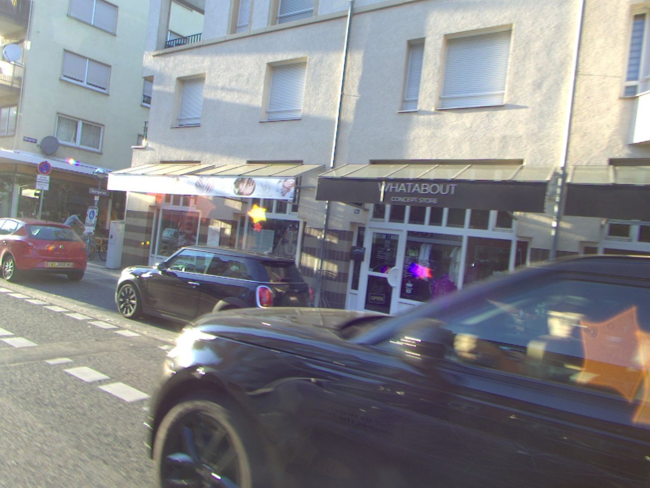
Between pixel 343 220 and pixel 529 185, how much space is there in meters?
4.51

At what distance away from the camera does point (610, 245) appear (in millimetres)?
7995

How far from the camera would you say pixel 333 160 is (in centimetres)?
1090

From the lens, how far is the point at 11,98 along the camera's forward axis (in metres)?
20.9

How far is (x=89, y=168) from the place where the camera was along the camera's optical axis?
2225 centimetres

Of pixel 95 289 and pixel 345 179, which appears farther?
pixel 95 289

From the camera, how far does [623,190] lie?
6.69m

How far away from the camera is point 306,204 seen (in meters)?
11.3

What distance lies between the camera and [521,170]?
8330mm

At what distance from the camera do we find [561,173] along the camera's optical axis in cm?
831

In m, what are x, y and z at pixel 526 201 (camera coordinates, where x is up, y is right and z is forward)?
(0.69, 3.44, 7.33)

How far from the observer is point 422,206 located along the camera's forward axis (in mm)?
8284

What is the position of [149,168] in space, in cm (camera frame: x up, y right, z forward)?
(243, -590, 1426)

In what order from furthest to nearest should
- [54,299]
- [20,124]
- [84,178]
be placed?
[84,178] > [20,124] > [54,299]

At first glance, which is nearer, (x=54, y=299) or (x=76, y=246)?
(x=54, y=299)

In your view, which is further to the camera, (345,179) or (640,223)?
(345,179)

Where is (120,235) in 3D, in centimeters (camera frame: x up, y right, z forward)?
(30, -708, 1461)

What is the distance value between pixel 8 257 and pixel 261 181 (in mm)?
6190

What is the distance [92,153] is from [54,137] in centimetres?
180

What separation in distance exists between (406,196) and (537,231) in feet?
8.67

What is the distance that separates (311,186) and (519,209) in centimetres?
542

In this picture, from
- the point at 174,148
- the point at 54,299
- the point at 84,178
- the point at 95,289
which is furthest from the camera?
the point at 84,178

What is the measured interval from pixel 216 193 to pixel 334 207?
10.4 feet
